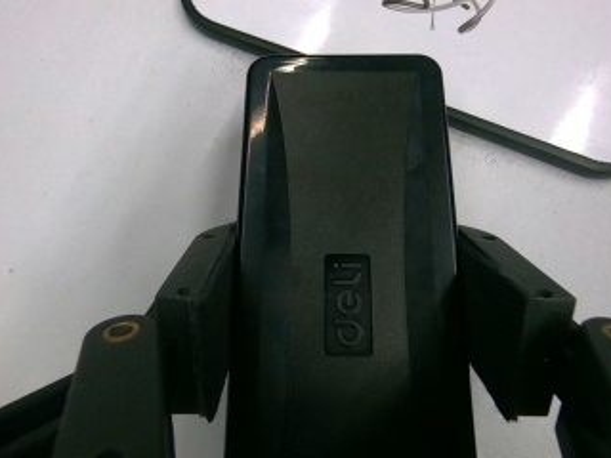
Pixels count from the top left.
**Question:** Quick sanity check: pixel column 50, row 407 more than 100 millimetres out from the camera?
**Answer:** no

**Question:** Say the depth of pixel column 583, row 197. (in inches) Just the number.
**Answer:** 4.8

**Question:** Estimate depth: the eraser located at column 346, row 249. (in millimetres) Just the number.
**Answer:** 81

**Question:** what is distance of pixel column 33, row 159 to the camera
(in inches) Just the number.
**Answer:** 5.3

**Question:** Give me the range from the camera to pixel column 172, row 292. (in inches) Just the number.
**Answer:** 2.6

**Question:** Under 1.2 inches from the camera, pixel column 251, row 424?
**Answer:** no

